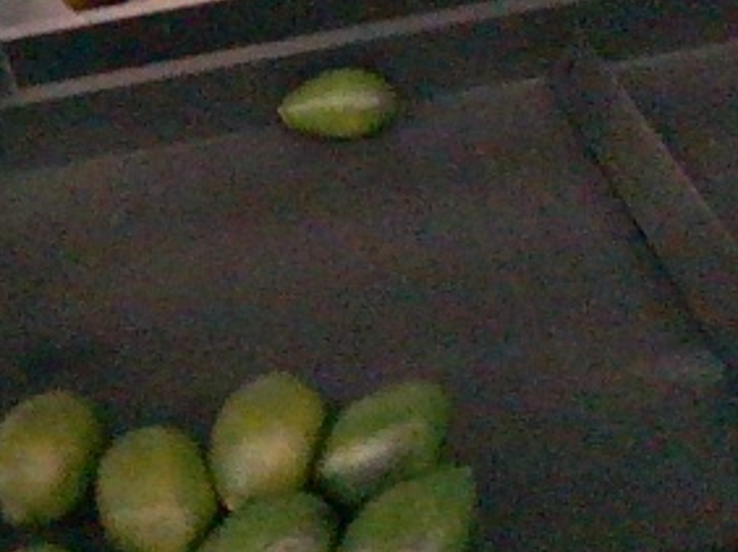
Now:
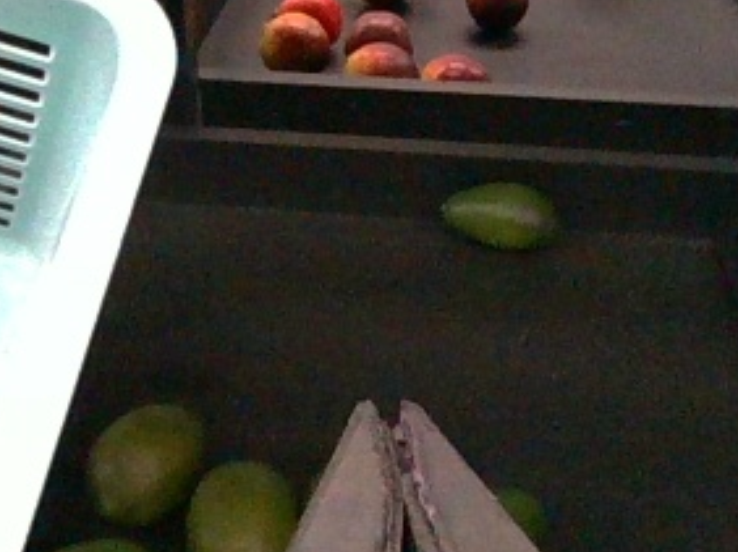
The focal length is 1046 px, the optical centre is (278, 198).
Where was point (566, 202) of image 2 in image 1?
[398, 75]
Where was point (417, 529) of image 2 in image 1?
on the gripper
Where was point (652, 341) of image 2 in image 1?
[511, 191]
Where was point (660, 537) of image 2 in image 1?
[558, 382]
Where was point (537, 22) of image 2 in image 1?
out of view
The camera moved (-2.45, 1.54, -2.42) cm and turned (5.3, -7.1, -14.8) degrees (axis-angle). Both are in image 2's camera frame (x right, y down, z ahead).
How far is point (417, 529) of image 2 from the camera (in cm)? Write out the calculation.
Match in image 1: it moves with the camera, so can't triangulate
Depth by eye ≈ 8.1 cm
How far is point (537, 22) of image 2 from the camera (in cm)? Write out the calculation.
Match in image 1: out of view, so can't triangulate
Depth by eye ≈ 124.0 cm
